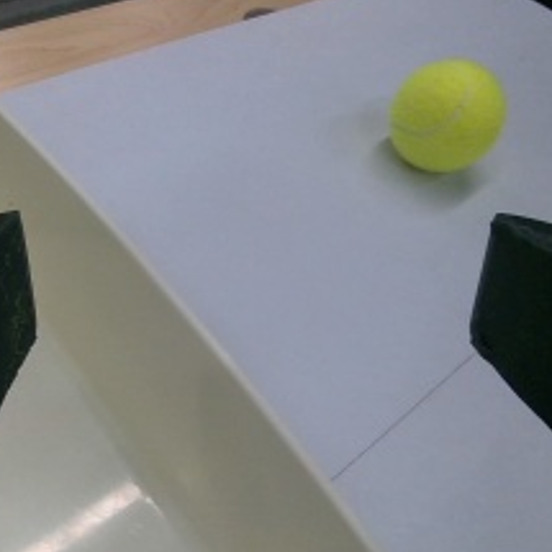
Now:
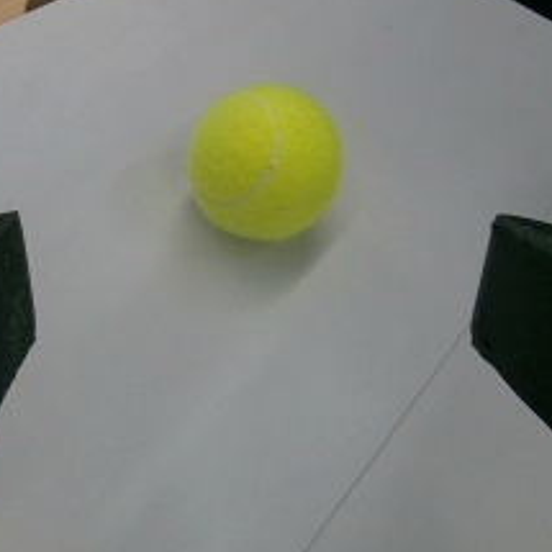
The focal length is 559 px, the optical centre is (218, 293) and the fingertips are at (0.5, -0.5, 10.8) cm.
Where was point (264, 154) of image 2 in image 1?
[458, 98]
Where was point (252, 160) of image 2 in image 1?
[449, 101]
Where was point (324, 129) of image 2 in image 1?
[499, 90]
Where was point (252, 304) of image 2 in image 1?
[418, 217]
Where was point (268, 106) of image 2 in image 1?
[462, 69]
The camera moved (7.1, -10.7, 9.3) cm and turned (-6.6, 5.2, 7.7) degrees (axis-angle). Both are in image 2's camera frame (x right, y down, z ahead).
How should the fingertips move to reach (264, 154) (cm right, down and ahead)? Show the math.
Same point in image 1: (458, 98)
Lens distortion: small
With the camera's turn undone = (458, 98) rotated by (6.6, -5.2, -7.7) degrees = (378, 2)
Disparity in y = 2 - 154 = -152 px
Pixels from centre = 2 - 293 = -291 px
Depth = (focal length * move down - pixels from centre * move ahead) / disparity = (559 * (-10.7) - (-291) * 9.3) / (-152) = (-5981.3 - (-2706.3)) / (-152) = -3275 / (-152) = 21.5 cm
Right of the camera = (x - centre x) * depth / focal length = (264 - 218) * 21.5 / 559 = 1.8 cm
Down from the camera = (y - centre y) * depth / focal length = (154 - 293) * 21.5 / 559 = -5.3 cm
From the fingertips = (right, down, depth) - fingertips = (1.8, -5.3, 21.5) - (0.5, -0.5, 10.8) = (1.3, -4.8, 10.7) cm
Is that point where the fingertips would close? no
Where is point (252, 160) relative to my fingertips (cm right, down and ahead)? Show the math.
Same point in image 1: (449, 101)
Lens distortion: small
With the camera's turn undone = (449, 101) rotated by (6.6, -5.2, -7.7) degrees = (369, 6)
Disparity in y = 6 - 160 = -154 px
Pixels from centre = 6 - 293 = -287 px
Depth = (focal length * move down - pixels from centre * move ahead) / disparity = (559 * (-10.7) - (-287) * 9.3) / (-154) = (-5981.3 - (-2669.1)) / (-154) = -3312.2 / (-154) = 21.5 cm
Right of the camera = (x - centre x) * depth / focal length = (252 - 218) * 21.5 / 559 = 1.3 cm
Down from the camera = (y - centre y) * depth / focal length = (160 - 293) * 21.5 / 559 = -5.1 cm
From the fingertips = (right, down, depth) - fingertips = (1.3, -5.1, 21.5) - (0.5, -0.5, 10.8) = (0.8, -4.6, 10.7) cm
Is that point where the fingertips would close? no
